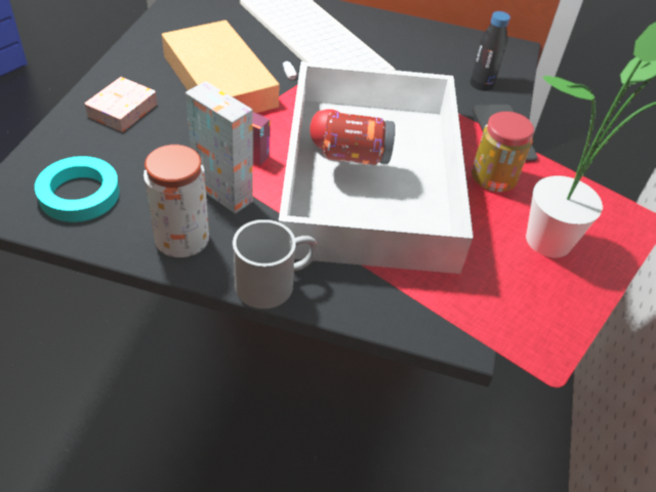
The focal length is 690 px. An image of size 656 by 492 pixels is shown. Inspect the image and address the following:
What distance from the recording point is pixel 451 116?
1.116 meters

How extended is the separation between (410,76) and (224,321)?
0.927 m

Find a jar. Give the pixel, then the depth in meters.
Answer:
(177, 200), 0.879 meters

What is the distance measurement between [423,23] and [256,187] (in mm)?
613

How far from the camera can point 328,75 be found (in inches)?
46.72

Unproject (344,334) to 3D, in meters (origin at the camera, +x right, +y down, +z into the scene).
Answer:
(0.022, 0.115, 0.900)

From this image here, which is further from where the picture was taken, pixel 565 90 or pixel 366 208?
pixel 366 208

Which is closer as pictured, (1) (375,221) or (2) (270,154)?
(1) (375,221)

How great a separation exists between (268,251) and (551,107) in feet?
6.540

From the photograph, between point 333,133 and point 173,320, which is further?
point 173,320

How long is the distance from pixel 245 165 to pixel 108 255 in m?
0.228

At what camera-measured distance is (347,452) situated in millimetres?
1622

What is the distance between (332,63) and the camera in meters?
1.289

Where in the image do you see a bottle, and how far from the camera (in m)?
(490, 52), 1.236 m

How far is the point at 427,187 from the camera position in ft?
3.603

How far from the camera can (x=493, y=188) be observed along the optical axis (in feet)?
3.592

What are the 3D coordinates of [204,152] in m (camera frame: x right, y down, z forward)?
(-0.177, -0.134, 0.992)

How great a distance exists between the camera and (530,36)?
56.04 inches

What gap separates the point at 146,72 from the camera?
1.255m
